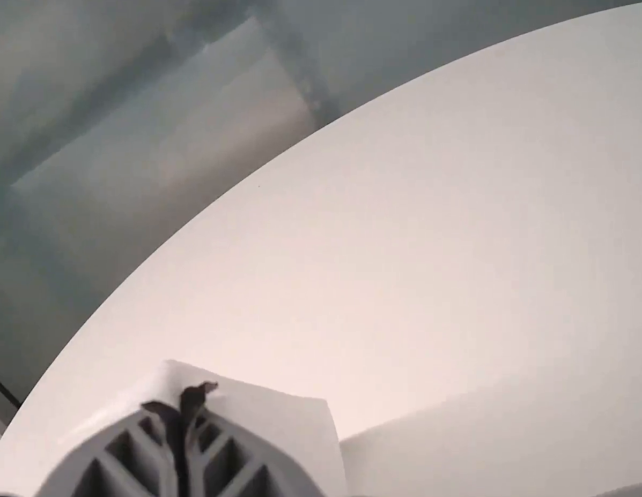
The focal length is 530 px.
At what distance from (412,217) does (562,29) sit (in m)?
0.34

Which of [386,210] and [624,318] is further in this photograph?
[386,210]

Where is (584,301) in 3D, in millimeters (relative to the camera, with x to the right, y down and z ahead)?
(143, 28, 301)

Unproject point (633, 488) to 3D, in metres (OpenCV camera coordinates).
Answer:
(0.115, 0.084, 0.188)

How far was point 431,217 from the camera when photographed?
0.44 m

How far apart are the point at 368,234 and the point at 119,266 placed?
0.65 m

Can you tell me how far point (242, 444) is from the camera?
9.8cm

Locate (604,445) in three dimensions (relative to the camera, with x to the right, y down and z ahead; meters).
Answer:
(0.123, 0.082, 0.230)

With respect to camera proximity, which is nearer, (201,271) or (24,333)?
(201,271)

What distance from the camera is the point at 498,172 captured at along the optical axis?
0.45 m

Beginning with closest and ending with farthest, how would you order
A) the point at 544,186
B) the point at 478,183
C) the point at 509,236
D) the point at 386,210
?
the point at 509,236 < the point at 544,186 < the point at 478,183 < the point at 386,210

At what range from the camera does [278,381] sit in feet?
1.19

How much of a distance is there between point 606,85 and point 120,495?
515 mm

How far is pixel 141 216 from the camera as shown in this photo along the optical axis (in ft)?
2.99

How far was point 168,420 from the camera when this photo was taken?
0.11 m

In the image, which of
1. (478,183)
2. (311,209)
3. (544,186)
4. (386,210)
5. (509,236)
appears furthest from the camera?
(311,209)

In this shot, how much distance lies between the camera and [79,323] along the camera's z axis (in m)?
1.01

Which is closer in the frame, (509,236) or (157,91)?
(509,236)

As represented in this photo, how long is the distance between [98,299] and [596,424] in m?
0.94

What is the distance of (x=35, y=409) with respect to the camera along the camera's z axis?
487 millimetres

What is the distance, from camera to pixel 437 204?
17.82 inches

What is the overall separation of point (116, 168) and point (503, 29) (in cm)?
64.4

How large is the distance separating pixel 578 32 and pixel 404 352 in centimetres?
45.5
